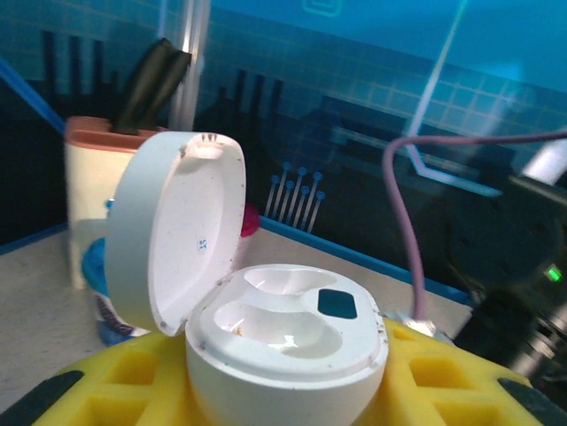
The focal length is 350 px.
depth reading for the charging case seen at (292, 337): 64 mm
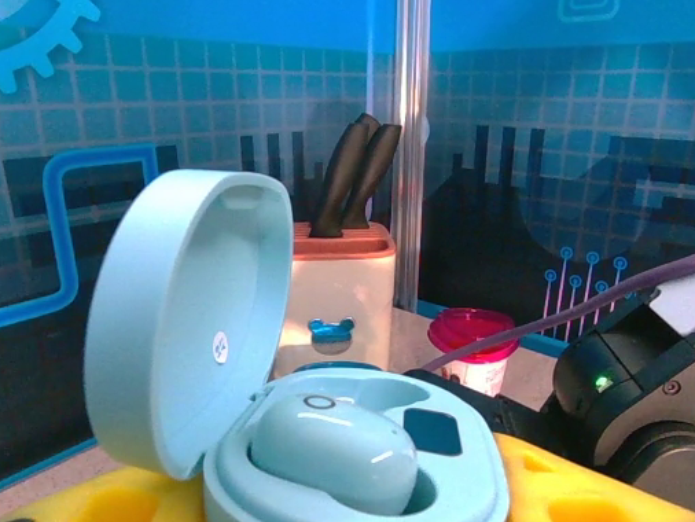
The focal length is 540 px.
depth reading for the surface at (383, 8): 801 mm
